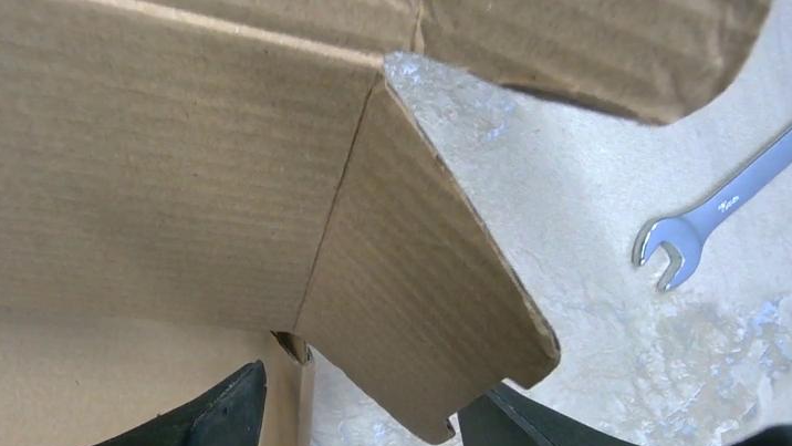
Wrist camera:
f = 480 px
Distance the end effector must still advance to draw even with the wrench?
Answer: 8.2 centimeters
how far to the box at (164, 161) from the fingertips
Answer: 8.8 centimeters
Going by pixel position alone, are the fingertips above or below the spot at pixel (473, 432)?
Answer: above
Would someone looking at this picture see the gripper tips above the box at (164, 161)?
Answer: no
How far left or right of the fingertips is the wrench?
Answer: right: 14.7 centimeters
